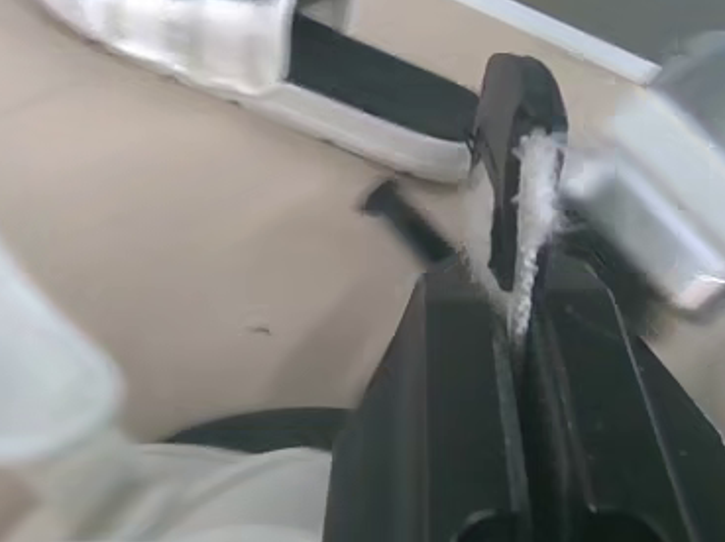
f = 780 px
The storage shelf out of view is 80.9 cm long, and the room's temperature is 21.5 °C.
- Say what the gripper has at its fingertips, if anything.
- There is white, fuzzy material at the gripper's fingertips.
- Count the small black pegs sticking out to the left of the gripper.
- There is one small black peg.
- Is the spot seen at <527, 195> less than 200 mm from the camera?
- Yes
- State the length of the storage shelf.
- The storage shelf is 80.9 cm long.
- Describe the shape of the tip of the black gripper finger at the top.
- The tip is rounded.
